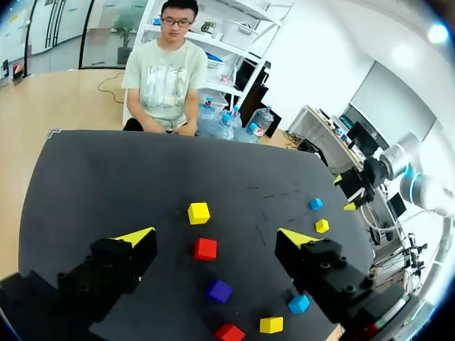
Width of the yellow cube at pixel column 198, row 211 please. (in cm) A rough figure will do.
4 centimetres
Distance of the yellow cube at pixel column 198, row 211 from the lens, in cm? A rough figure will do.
29 centimetres
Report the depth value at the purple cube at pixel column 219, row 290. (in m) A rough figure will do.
0.20 metres
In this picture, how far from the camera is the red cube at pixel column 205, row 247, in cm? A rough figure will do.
25 centimetres
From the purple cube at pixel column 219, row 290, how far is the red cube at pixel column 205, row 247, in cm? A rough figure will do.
8 centimetres
